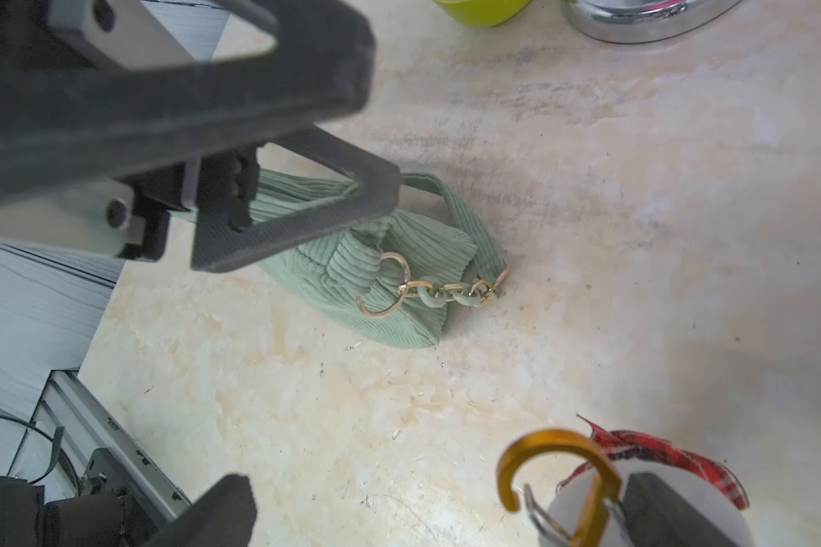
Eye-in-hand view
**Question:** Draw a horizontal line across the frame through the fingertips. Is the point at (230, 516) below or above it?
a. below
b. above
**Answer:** a. below

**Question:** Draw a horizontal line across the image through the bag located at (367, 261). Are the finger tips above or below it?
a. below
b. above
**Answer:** a. below

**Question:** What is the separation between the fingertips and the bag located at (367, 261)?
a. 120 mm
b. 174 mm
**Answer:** a. 120 mm

